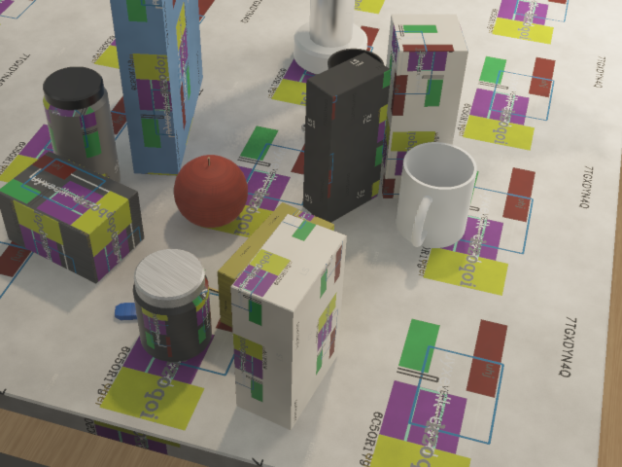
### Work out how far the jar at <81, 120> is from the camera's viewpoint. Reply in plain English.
Looks like 38.5 in.

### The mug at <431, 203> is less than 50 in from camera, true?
Yes.

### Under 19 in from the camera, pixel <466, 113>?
No.

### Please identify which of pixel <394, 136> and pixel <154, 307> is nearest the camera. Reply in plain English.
Pixel <154, 307>, I think.

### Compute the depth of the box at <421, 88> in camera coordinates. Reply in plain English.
Somewhere near 38.2 in.

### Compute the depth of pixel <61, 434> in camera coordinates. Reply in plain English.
Looks like 74.1 in.

